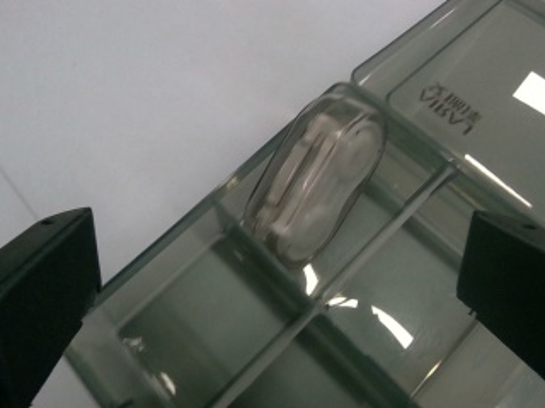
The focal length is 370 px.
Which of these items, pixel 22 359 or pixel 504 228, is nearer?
pixel 22 359

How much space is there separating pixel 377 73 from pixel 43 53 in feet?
0.568

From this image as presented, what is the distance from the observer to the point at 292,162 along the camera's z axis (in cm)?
12.1

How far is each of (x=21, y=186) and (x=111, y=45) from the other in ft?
0.289

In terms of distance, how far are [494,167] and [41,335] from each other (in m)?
0.179

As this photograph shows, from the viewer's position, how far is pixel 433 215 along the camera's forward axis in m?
0.163

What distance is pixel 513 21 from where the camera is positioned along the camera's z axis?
199mm

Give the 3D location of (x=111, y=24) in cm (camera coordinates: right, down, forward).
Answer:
(-8.9, -9.9, 19.6)

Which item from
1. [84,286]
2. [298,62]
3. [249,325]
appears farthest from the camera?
[298,62]

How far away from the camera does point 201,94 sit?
0.183 meters

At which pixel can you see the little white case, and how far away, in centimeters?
(317, 174), 12.3 centimeters

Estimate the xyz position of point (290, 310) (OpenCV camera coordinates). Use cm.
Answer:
(0.7, 4.3, 14.9)

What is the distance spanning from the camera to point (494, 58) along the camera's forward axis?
18.8 centimetres

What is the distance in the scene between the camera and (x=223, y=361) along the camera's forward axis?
14.2 centimetres

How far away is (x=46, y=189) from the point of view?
164mm

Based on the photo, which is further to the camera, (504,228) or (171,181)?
(171,181)

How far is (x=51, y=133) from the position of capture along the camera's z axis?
17.4cm

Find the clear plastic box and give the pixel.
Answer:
(426, 128)

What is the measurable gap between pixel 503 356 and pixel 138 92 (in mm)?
195
